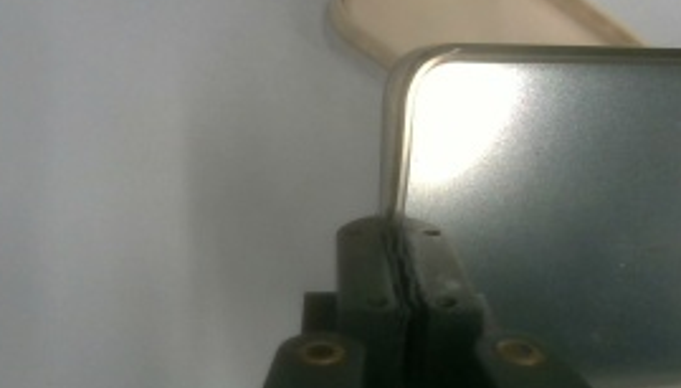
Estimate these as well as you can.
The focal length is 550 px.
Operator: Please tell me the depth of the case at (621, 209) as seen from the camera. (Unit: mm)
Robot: about 99 millimetres
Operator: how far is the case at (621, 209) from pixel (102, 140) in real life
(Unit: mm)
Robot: about 150 millimetres
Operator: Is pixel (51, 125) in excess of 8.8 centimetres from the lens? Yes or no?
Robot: yes
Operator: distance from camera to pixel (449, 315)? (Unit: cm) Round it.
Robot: about 7 centimetres
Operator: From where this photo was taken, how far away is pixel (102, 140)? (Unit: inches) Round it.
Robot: about 7 inches
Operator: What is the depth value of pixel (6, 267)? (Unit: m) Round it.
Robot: about 0.16 metres
